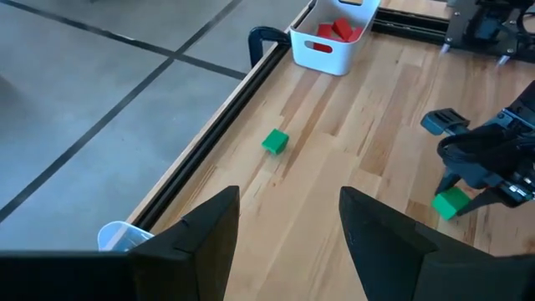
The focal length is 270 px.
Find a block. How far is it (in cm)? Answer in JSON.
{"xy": [452, 201], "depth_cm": 35.8}
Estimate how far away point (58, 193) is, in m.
1.50
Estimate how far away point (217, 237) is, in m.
0.07
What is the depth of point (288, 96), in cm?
53.6
